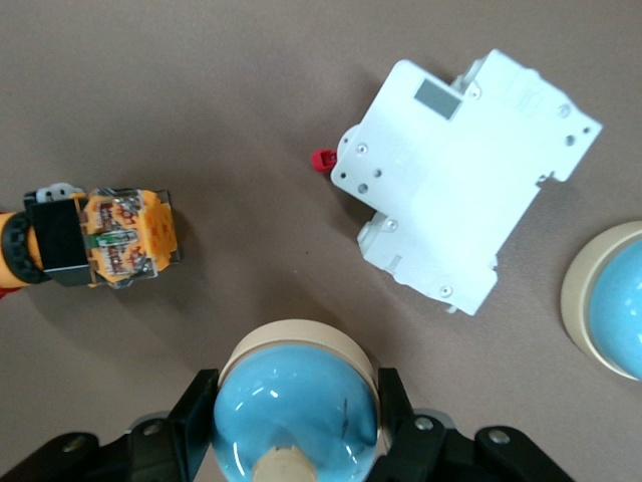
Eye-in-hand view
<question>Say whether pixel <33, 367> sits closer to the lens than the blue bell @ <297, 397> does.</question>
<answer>No</answer>
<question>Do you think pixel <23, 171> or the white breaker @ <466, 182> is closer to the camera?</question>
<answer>The white breaker @ <466, 182></answer>
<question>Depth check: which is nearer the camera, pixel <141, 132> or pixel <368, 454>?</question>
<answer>Pixel <368, 454></answer>
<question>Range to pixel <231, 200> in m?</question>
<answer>0.162 metres</answer>
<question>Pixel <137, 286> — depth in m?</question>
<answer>0.169 metres</answer>
